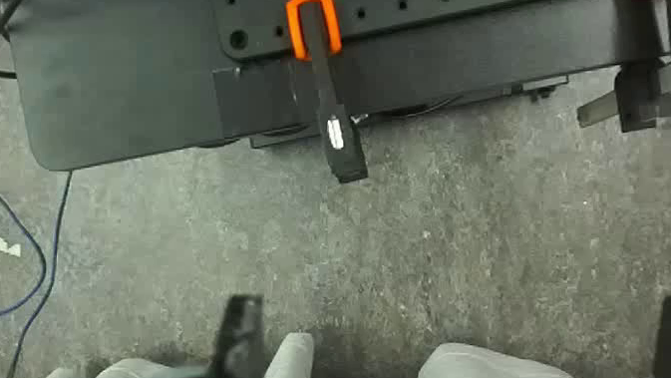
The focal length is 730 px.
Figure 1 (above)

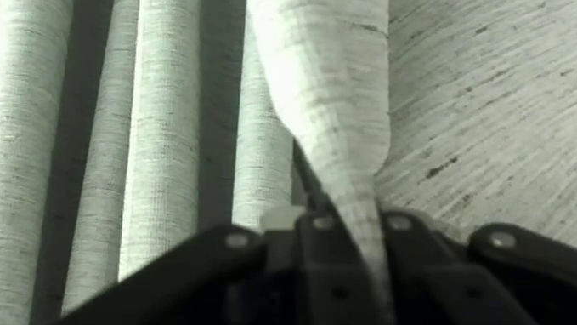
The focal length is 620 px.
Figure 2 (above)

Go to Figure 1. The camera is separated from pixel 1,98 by 1.61 metres.
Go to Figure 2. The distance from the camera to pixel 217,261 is 0.11 metres.
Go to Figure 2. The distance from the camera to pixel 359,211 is 0.14 metres.
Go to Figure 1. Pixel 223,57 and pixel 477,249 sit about 1.10 metres from each other.
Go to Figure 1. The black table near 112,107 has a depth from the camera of 0.49 metres.
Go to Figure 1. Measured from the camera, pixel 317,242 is 1.53 metres away.
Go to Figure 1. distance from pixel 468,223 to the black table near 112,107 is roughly 1.10 metres
